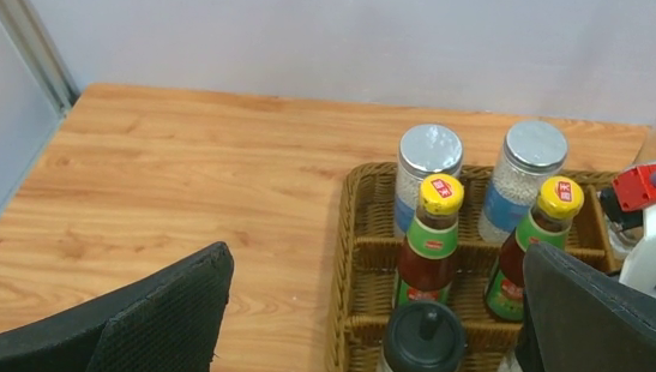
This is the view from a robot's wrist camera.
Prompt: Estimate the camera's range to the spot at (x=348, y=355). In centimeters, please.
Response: Roughly 47.8 centimeters

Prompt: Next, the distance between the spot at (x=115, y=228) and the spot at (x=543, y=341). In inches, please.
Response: Roughly 22.6 inches

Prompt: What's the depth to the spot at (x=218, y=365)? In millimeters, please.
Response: Roughly 509 millimeters

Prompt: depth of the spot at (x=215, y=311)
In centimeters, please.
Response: Roughly 13.9 centimeters

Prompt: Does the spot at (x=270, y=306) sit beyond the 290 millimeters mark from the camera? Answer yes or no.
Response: Yes

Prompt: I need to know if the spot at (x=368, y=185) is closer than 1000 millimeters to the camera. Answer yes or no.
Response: Yes

